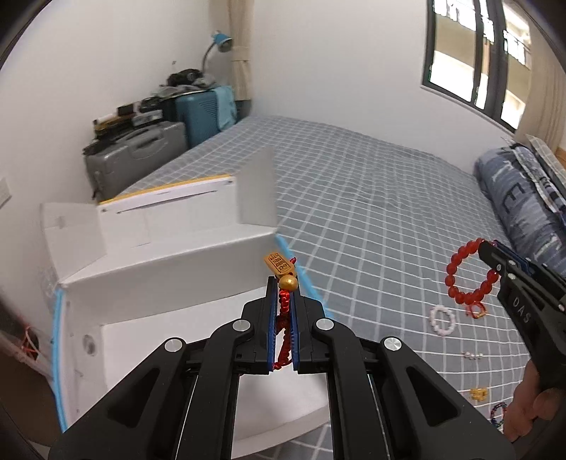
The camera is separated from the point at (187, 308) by 0.315 m.
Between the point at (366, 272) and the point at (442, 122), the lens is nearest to the point at (366, 272).
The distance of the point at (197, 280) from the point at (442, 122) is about 1.301 m.
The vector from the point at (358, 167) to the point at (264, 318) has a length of 0.876 m.
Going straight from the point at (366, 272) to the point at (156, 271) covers 0.372 m.
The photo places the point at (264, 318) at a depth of 0.081 m.
